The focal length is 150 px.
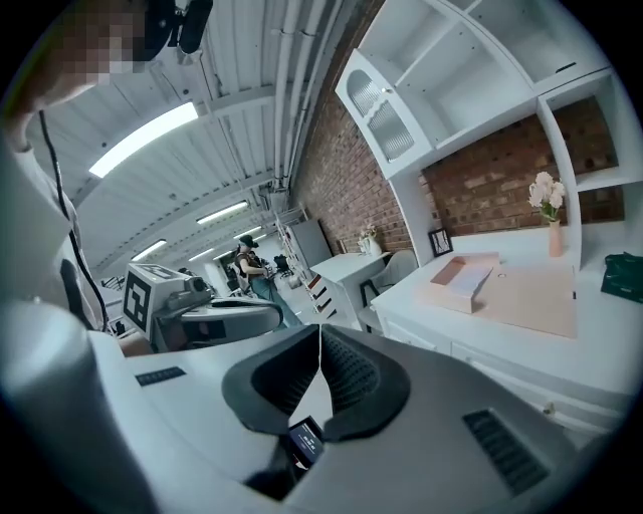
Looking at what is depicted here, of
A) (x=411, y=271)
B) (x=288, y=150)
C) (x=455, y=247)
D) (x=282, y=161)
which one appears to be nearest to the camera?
(x=455, y=247)

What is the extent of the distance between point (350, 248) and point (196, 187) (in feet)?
10.097

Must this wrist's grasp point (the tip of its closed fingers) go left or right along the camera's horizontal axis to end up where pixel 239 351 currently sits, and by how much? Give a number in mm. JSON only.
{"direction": "left", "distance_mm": 32}

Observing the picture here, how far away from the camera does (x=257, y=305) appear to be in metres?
0.154

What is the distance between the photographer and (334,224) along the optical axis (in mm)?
2390

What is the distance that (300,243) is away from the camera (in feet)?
9.002

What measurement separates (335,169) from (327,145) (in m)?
0.310

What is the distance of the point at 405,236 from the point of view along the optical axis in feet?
3.831

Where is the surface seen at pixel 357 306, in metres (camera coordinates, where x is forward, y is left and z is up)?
(1.285, -0.318, -0.484)

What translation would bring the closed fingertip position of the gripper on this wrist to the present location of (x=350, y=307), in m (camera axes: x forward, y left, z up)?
(1.332, -0.291, -0.497)

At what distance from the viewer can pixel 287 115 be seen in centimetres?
143.0

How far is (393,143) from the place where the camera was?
584mm

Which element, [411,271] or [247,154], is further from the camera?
[247,154]

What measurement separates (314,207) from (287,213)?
842 millimetres

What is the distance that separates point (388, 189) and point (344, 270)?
0.844 meters

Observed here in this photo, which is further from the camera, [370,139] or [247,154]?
[247,154]

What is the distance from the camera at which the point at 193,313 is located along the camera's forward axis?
121mm

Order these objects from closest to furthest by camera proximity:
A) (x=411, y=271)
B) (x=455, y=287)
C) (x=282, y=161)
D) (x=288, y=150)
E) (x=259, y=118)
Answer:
(x=455, y=287)
(x=411, y=271)
(x=259, y=118)
(x=288, y=150)
(x=282, y=161)

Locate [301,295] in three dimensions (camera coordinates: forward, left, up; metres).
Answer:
(3.510, 0.463, -1.033)

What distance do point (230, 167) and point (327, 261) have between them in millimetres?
2447

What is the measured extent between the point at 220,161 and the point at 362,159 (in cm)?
231.3

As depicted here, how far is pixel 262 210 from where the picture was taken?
4.229 meters

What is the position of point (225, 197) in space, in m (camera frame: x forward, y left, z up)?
(2.891, 2.092, 1.203)

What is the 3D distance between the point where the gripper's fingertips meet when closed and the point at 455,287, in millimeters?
634

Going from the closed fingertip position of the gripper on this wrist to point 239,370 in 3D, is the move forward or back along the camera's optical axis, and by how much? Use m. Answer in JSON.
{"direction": "back", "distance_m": 0.060}

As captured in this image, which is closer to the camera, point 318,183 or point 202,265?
point 318,183

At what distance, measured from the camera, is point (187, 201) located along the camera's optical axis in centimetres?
252.4
